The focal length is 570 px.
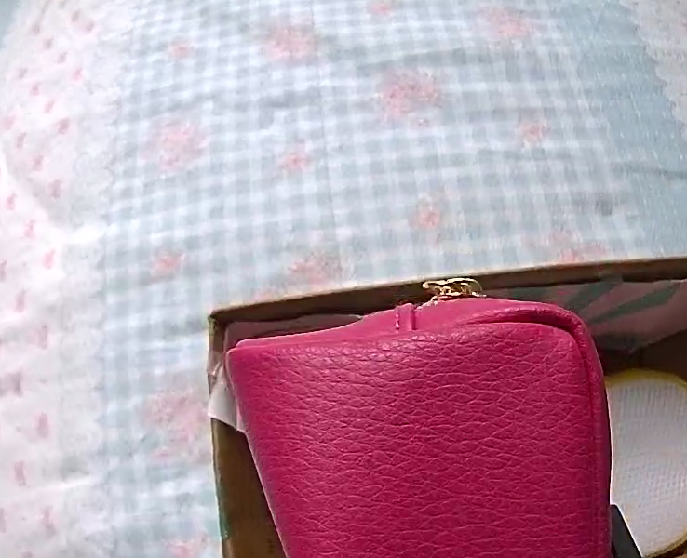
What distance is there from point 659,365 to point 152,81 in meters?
0.429

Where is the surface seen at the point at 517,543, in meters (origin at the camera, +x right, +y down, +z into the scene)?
(0.024, 0.038, 0.074)

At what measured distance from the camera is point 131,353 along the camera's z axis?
13.84 inches

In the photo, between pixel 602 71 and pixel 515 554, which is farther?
pixel 602 71

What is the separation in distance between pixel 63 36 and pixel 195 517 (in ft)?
1.508

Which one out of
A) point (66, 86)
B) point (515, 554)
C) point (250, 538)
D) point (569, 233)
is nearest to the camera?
point (515, 554)

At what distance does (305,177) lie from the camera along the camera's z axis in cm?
38.0

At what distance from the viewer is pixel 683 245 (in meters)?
0.334

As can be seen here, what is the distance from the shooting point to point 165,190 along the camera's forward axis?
39.3cm

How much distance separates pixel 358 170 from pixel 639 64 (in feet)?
0.778

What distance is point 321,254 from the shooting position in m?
0.358

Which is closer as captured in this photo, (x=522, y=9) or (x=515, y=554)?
(x=515, y=554)

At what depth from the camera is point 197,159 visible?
398mm

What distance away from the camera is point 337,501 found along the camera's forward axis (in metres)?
0.078

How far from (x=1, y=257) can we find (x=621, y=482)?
460 mm

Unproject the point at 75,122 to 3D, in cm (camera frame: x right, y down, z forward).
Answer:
(-23.0, -13.6, 43.5)

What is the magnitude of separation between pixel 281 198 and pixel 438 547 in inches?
12.60

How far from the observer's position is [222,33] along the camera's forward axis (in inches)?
17.53

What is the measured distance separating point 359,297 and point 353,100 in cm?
20.7

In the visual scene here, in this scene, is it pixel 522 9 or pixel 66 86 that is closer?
pixel 522 9

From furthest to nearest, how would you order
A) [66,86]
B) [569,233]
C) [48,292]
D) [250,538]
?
1. [66,86]
2. [48,292]
3. [569,233]
4. [250,538]

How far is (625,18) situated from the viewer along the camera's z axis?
0.409m

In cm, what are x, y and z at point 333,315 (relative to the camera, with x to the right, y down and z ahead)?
(-0.4, 1.6, 24.9)
